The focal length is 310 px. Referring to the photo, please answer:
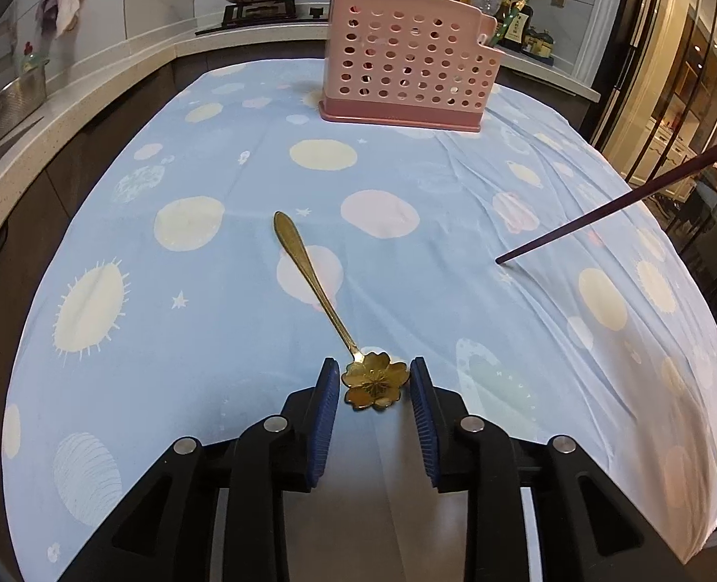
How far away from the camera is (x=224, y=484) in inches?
2.64

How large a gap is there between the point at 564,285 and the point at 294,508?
0.654 ft

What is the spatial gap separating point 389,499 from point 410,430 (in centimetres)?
3.1

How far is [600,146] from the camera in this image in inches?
30.32

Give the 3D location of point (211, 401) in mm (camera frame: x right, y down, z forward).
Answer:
(-62, 47, 114)

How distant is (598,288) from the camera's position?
0.576 ft

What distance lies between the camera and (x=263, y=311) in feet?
0.47

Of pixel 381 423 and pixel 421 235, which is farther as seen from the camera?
pixel 421 235

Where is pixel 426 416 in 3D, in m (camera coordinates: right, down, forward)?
(0.020, 0.038, 0.086)

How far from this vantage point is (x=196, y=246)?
16.1cm

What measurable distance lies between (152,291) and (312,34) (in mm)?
711

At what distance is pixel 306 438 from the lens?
0.08 m

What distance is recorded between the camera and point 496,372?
13.3 cm

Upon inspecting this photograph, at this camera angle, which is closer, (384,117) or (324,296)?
(324,296)

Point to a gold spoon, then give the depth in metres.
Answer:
[375,381], 0.124 metres

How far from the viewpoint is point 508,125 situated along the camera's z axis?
338 millimetres

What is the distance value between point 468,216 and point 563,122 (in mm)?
475

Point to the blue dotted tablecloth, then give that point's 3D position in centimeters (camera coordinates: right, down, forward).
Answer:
(198, 311), at (-7.9, 1.0, 13.7)

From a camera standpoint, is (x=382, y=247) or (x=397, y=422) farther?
(x=382, y=247)
